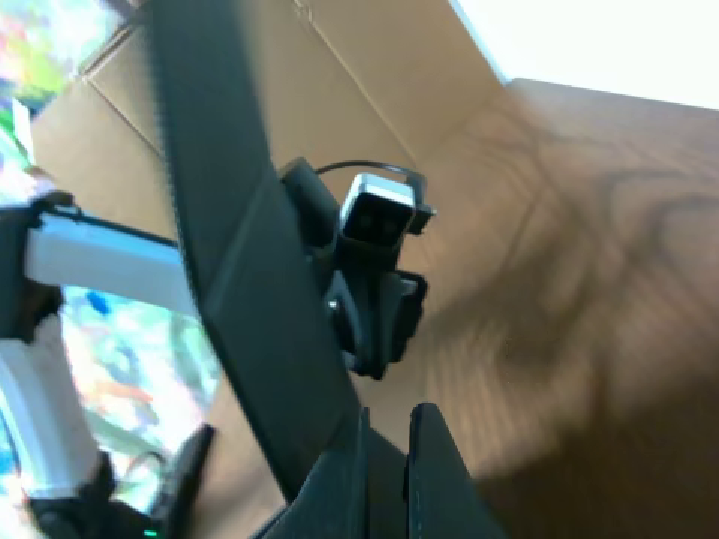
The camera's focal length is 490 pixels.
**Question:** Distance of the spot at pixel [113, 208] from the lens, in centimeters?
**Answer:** 101.3 cm

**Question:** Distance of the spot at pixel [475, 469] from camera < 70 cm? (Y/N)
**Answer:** Y

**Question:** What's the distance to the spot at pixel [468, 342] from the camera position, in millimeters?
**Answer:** 452 mm

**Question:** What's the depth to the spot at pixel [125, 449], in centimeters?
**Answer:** 130.0 cm

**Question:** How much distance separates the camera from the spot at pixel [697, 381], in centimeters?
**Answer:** 26.6 cm

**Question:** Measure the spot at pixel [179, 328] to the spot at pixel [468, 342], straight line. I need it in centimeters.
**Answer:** 87.8 cm

